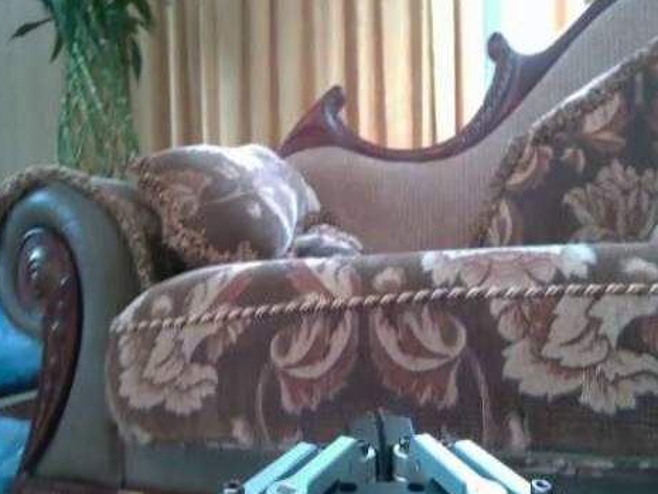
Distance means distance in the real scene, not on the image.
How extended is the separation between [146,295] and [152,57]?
202.8 cm

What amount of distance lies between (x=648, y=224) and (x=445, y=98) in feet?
4.069

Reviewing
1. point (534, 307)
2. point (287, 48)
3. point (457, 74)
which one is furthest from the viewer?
point (287, 48)

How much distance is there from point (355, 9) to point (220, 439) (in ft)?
6.443

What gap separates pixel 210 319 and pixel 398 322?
0.301 m

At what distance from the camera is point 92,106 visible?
1909mm

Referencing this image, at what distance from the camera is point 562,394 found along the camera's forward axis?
1.821 ft

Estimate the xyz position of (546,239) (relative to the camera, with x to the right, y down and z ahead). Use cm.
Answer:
(53.3, -1.2, 110.2)

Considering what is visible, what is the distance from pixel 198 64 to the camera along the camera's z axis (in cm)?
257.7

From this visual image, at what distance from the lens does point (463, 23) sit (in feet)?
7.049

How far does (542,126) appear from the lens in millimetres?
1205

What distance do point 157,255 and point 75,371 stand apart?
224mm

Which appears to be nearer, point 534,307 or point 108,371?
point 534,307

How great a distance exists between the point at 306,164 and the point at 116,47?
1013mm

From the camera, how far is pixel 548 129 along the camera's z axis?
1195 millimetres

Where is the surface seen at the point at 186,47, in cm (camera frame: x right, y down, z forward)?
(-78.1, -81.7, 259.3)

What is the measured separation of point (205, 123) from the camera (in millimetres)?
2574

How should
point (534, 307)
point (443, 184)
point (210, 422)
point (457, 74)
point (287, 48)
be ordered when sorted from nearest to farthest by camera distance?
point (534, 307), point (210, 422), point (443, 184), point (457, 74), point (287, 48)

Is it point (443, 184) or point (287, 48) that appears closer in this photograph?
point (443, 184)

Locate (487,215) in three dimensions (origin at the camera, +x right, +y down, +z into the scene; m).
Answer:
(0.423, -0.061, 1.210)

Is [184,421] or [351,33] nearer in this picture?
[184,421]

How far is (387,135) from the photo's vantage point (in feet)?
7.437

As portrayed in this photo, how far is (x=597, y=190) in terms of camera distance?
43.21 inches
